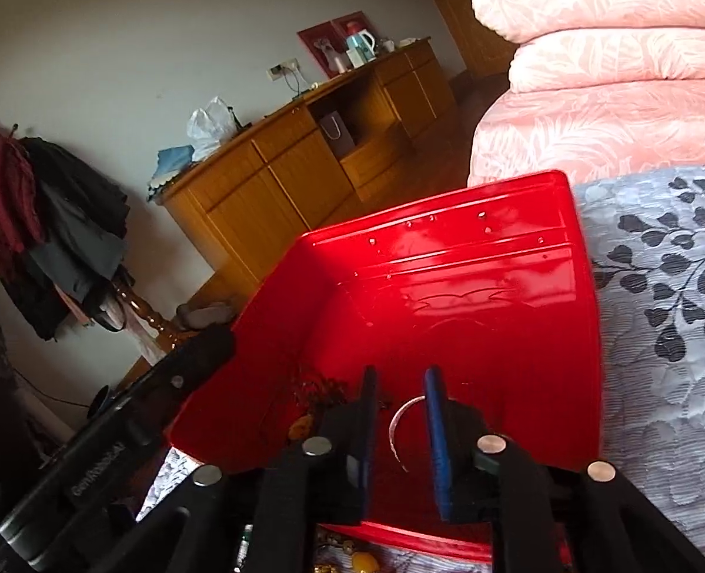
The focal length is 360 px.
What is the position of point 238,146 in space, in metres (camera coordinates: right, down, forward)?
(-0.535, -0.628, 1.507)

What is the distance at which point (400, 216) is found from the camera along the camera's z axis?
11.36 inches

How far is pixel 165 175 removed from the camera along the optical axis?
1.436m

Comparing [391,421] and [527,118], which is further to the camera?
[527,118]

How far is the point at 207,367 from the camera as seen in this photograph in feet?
0.484

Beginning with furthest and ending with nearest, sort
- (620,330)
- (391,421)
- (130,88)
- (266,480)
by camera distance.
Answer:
(130,88), (391,421), (620,330), (266,480)

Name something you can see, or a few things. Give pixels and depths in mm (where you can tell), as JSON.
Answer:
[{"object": "bin", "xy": [475, 259], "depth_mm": 286}, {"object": "thin silver bangle", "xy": [400, 426]}]

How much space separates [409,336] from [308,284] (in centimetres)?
11.8

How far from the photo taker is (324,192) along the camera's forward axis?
1840mm

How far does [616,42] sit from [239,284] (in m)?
1.829

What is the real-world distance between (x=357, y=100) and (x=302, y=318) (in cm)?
221.9

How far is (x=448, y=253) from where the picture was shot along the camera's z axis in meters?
0.295

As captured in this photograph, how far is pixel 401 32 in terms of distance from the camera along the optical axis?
275.8cm

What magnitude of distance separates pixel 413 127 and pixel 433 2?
223.6 centimetres

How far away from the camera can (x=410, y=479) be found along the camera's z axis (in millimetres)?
182

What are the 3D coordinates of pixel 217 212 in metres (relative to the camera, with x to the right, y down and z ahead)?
(-0.599, -0.317, 1.484)

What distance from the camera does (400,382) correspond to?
0.794 feet

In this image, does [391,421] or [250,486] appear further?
[391,421]
